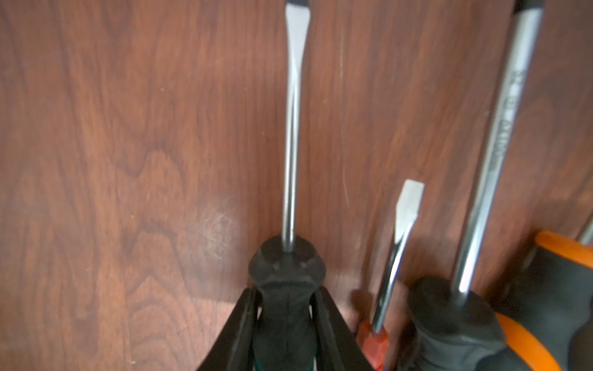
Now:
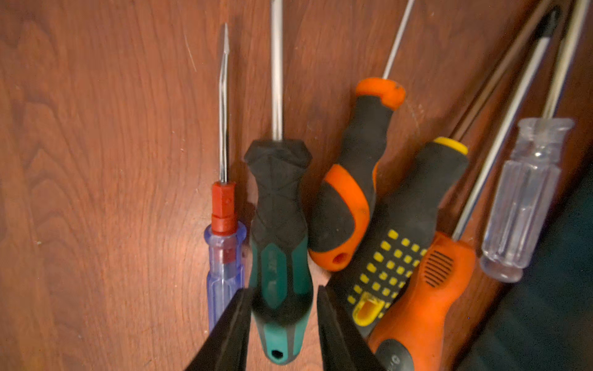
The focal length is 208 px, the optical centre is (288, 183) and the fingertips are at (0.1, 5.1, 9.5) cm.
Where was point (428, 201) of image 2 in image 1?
out of view
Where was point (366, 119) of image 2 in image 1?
[564, 286]
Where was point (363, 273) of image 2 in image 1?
out of view
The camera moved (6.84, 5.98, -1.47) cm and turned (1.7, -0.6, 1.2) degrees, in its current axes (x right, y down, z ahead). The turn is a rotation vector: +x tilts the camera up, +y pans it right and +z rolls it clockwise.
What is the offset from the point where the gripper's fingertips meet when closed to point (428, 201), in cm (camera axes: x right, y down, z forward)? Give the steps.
Match in image 1: out of view, so can't triangulate
Estimated depth ≈ 9.2 cm
Right of the camera = (x − centre x) × depth ÷ focal length = (428 − 288) × 9.2 ÷ 208 = 6.2 cm
Down from the camera = (y − centre y) × depth ÷ focal length = (201 − 183) × 9.2 ÷ 208 = 0.8 cm
From the fingertips = (right, down, depth) − fingertips = (6.2, 0.8, 9.2) − (0.1, 5.1, 9.5) = (6.1, -4.3, -0.3) cm
Is that point where the fingertips would close? no
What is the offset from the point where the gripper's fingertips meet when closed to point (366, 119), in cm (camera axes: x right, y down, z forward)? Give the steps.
Match in image 1: (564, 286)
Lens distortion: small
Corrected for the turn = (564, 286) rotated by (-1.7, 0.6, -1.2) degrees = (577, 289)
Disparity in x = 577 − 366 = 211 px
Pixels from centre = 577 − 288 = 289 px
Depth = (focal length × move right − pixels from centre × move ahead) ÷ disparity = (208 × 6.84 − 289 × (-1.47)) ÷ 211 = (1422.72 − (-424.83)) ÷ 211 = 1847.55 ÷ 211 = 8.8 cm
Right of the camera ≈ 3.3 cm
Down from the camera ≈ -2.5 cm
From the fingertips = (right, down, depth) − fingertips = (3.3, -2.5, 8.8) − (0.1, 5.1, 9.5) = (3.2, -7.6, -0.7) cm
Is that point where the fingertips would close? no
